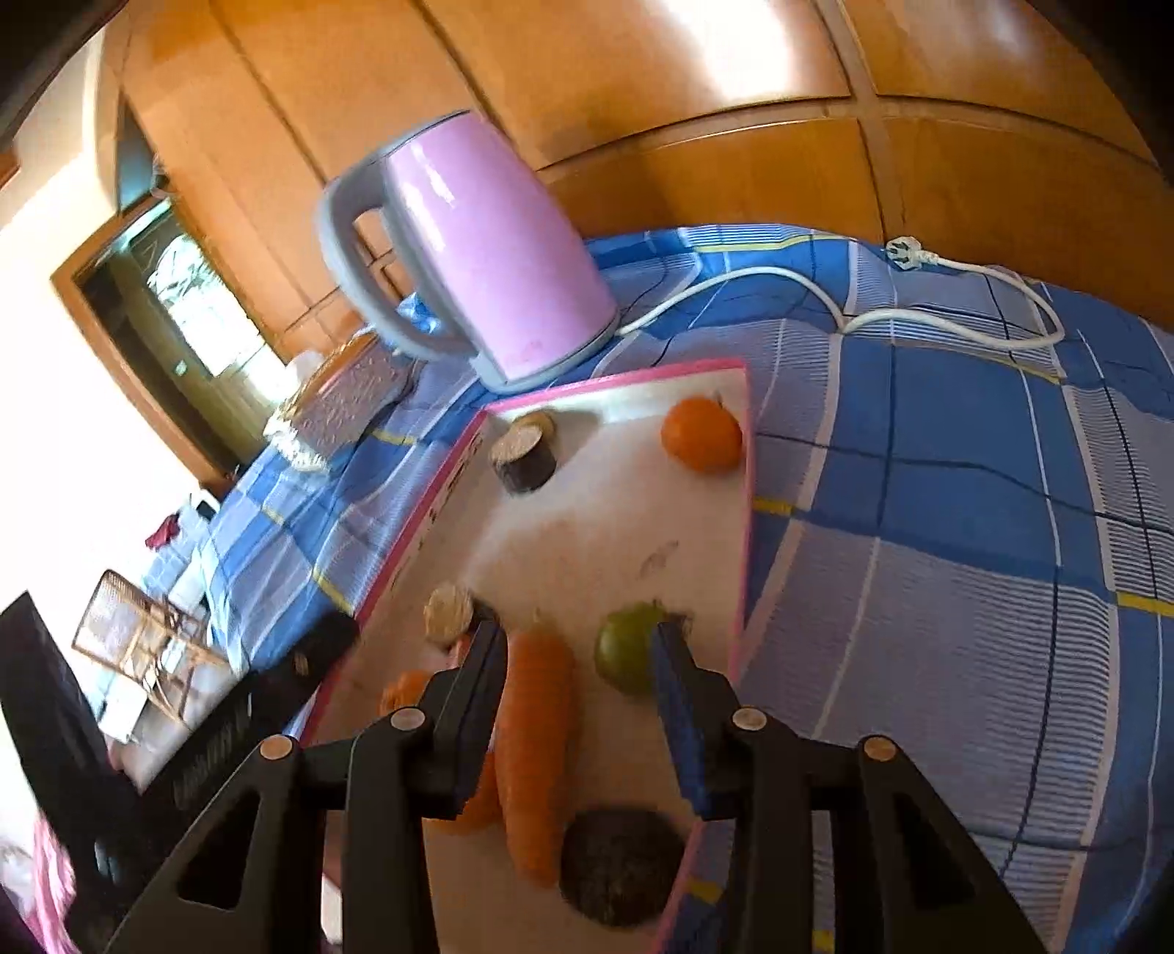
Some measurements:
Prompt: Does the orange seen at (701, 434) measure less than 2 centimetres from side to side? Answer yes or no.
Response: No

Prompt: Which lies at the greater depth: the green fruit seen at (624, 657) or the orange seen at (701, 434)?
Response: The orange

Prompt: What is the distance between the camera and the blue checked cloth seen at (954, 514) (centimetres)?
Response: 14.9 centimetres

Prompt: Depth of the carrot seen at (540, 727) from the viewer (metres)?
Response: 0.135 metres

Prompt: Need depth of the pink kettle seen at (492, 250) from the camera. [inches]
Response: 11.4 inches

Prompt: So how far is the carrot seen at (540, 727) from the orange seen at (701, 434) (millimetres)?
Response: 144 millimetres

